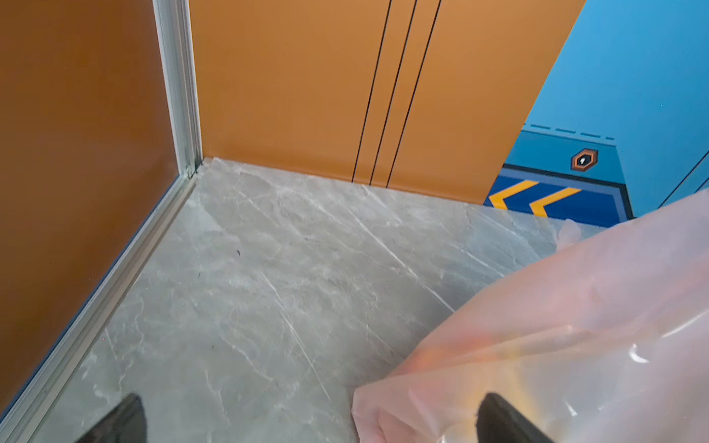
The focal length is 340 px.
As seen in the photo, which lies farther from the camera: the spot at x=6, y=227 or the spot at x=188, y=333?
The spot at x=188, y=333
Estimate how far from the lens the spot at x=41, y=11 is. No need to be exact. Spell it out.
Two hundred ninety-eight millimetres
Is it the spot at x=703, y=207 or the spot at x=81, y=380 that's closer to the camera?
The spot at x=703, y=207
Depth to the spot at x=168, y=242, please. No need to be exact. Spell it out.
Four hundred eighty-six millimetres
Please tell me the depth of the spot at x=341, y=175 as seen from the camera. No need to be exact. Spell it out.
Seven hundred eighteen millimetres
